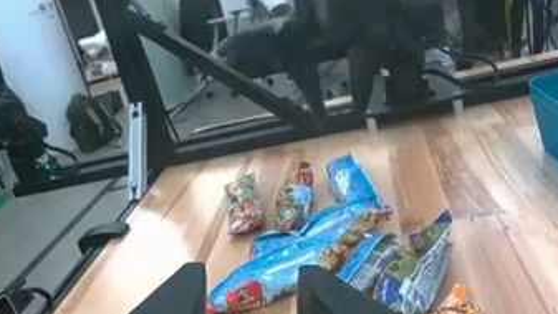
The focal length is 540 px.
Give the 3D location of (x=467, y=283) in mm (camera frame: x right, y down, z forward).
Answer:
(130, 89, 392)

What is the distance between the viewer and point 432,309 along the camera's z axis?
1.213ft

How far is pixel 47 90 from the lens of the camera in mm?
4083

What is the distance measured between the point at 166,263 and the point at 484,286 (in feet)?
0.939

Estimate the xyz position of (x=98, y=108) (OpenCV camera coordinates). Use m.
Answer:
(-1.291, -0.351, 3.739)

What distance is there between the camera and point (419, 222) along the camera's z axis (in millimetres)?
489

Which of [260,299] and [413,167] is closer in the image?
[260,299]

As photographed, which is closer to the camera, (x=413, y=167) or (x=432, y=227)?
(x=432, y=227)

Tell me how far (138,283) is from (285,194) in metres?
0.172

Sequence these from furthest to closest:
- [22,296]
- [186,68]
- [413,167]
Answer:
[186,68] > [413,167] > [22,296]

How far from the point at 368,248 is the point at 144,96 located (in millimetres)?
478

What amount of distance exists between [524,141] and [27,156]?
72.7 centimetres

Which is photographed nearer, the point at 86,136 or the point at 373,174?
the point at 373,174

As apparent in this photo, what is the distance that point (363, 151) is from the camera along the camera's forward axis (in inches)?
26.93

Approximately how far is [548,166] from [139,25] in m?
0.528

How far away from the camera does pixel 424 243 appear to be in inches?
16.25

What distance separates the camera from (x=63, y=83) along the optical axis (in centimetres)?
420.2

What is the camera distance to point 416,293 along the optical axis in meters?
0.360

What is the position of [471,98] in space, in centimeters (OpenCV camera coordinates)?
(24.4, -7.4, 74.0)

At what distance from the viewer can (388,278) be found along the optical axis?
37.9cm

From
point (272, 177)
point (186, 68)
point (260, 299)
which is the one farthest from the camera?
point (186, 68)

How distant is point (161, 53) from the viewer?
2.621 feet

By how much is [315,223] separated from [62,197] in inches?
23.42
